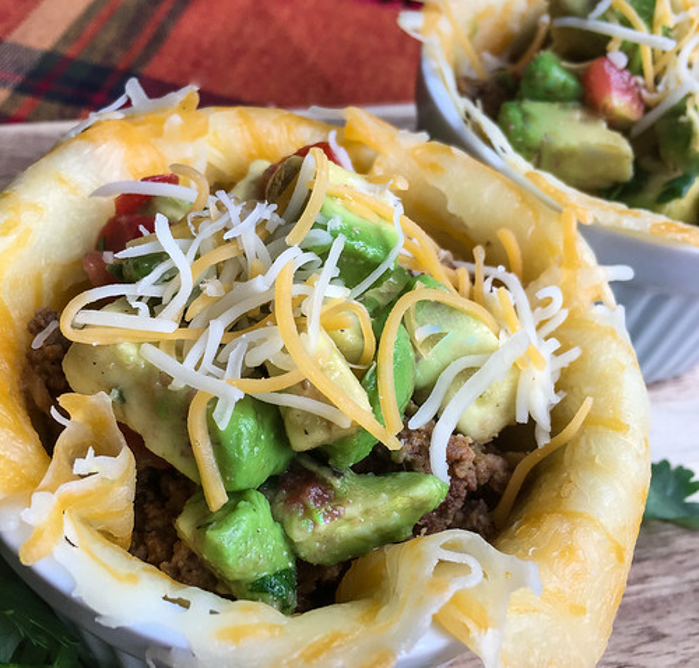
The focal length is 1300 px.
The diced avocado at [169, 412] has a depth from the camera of 7 in.
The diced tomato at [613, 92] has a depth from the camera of 10 in.
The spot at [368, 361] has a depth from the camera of 7 in.
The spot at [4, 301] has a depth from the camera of 8 in.
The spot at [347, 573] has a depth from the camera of 7 in.
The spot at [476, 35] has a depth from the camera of 11 in.
